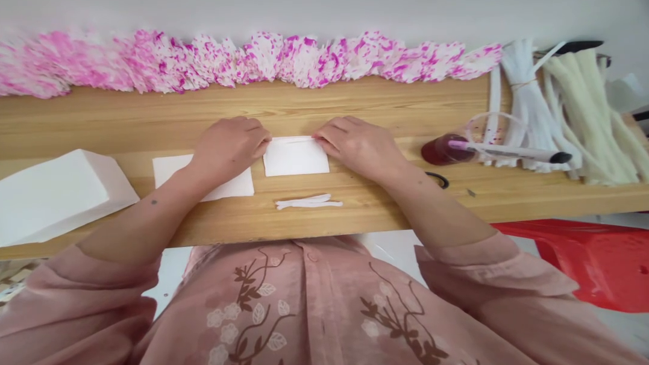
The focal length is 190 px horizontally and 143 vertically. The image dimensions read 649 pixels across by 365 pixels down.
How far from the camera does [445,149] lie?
1.051 feet

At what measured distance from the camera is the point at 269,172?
0.877 feet

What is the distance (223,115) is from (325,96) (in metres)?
0.18

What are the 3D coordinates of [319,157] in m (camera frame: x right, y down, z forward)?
(-0.009, -0.049, 0.288)

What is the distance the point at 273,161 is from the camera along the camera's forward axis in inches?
10.60

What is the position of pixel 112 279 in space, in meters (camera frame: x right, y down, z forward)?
(-0.217, 0.135, 0.155)

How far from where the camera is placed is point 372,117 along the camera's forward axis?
33.2 cm

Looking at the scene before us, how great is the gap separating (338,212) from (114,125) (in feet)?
1.28

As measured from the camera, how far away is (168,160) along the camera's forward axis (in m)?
0.23

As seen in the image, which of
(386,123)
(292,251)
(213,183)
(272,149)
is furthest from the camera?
(386,123)

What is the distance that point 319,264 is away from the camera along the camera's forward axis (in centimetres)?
22.2

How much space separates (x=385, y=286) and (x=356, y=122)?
243mm

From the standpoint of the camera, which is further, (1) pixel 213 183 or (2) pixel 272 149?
(2) pixel 272 149

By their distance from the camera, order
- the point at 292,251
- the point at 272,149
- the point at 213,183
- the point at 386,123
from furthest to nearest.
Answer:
the point at 386,123 > the point at 272,149 > the point at 292,251 > the point at 213,183

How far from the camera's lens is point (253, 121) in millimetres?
222

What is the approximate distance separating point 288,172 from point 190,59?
262 mm

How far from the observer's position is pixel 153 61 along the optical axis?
19.4 cm

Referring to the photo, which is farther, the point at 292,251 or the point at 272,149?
the point at 272,149

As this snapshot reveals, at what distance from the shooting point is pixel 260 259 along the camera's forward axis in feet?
0.68

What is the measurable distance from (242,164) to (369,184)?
7.48 inches

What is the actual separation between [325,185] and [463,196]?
0.690 ft

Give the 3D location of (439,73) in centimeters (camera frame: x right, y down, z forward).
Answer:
(18.6, -24.2, 36.1)
